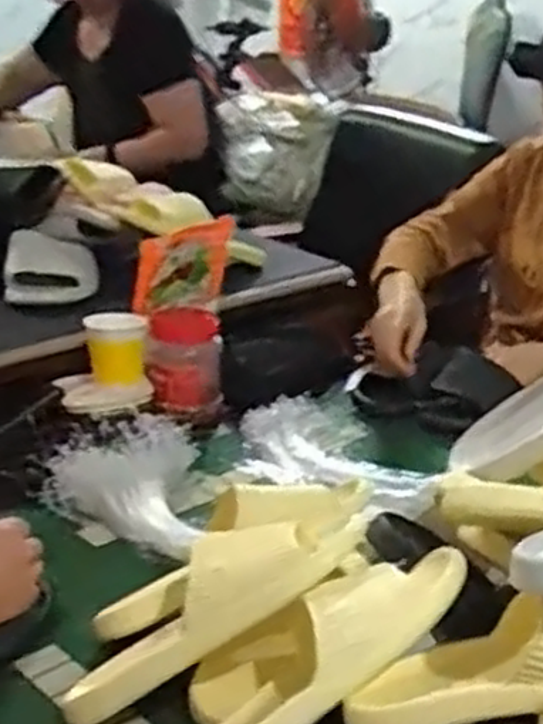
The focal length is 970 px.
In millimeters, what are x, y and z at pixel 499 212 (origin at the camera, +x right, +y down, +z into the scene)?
(343, -222, 1449)

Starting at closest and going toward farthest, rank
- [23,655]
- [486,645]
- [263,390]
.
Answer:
[486,645]
[23,655]
[263,390]

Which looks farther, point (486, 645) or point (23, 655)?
point (23, 655)

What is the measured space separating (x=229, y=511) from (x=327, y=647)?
229mm

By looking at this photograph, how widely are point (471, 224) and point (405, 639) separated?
93.8cm

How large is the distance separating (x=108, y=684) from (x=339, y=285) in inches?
33.90

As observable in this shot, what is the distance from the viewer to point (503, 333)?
1410 mm

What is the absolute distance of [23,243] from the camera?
1314 mm

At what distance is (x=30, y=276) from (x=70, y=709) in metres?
0.717

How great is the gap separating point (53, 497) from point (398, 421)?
42.9 centimetres

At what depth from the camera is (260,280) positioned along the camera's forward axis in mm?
1412

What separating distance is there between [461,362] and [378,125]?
3.106 feet

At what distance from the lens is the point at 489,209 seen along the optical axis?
4.768 feet

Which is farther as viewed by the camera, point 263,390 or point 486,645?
point 263,390

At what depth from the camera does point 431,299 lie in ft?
5.370

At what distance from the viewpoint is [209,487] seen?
1051 millimetres

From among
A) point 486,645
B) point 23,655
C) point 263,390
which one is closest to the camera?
point 486,645

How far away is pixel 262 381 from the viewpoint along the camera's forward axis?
1303 mm

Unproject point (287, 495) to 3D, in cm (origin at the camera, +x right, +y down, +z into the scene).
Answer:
(1.5, 11.6, 83.6)

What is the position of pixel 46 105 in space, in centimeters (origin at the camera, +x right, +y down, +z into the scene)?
(-44.2, -50.8, 209.7)

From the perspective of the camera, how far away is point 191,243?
1.193 m

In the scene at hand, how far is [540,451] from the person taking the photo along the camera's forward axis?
2.487 ft
